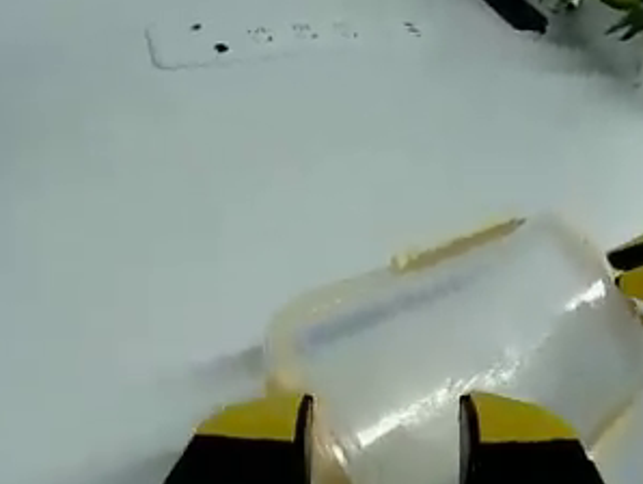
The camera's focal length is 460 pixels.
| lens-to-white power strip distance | 30.5 centimetres |
